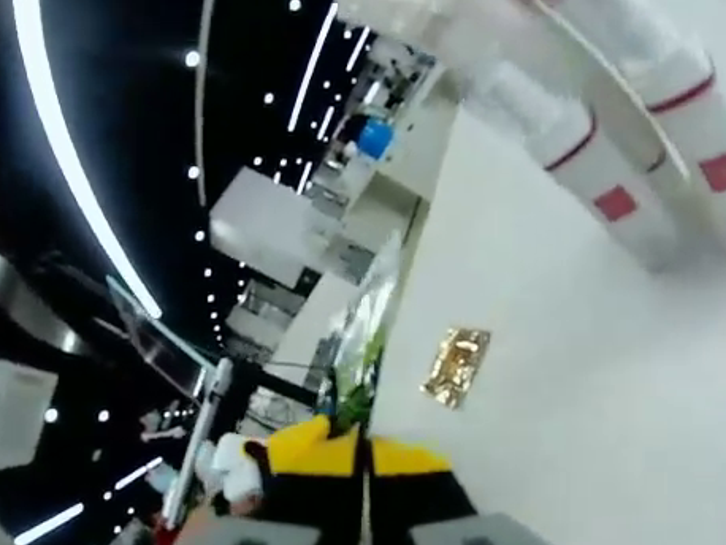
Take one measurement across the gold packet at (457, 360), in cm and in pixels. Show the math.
Actual size ≈ 6.1 cm
Opposite edges: (439, 400), (471, 330)
Size in pixels = √((471 − 439)² + (400 − 330)²) = 77 px
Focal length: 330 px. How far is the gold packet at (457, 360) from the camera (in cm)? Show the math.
Distance = focal length × actual size ÷ size in pixels = 330 × 6.1 ÷ 77 = 26.1 cm
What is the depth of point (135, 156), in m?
2.440
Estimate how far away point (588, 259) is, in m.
0.164
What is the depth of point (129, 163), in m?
2.406
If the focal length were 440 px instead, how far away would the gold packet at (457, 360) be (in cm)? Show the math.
Distance = focal length × actual size ÷ size in pixels = 440 × 6.1 ÷ 77 = 34.9 cm
